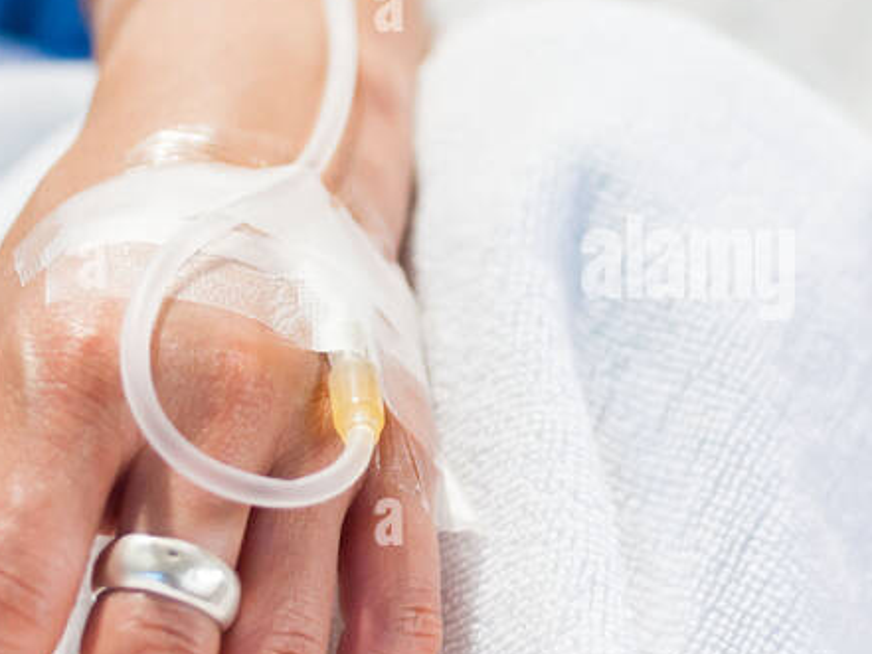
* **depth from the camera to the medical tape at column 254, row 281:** 581mm
